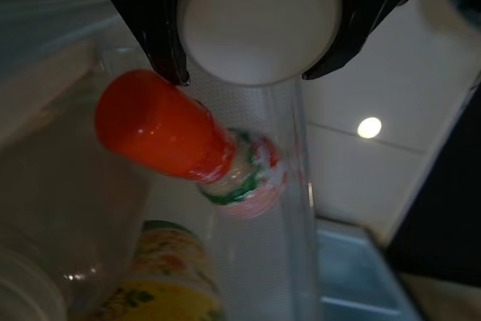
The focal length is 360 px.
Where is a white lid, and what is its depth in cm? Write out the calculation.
Location: (260, 4)
Edges: (178, 5), (340, 5)
Size in pixels = 340 - 178 = 162 px
True size ~ 3.4 cm
Distance = focal length * true size / size in pixels = 360 * 3.4 / 162 = 7.6 cm
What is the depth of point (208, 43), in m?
0.08
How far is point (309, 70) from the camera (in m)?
0.09
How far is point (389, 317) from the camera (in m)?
0.82
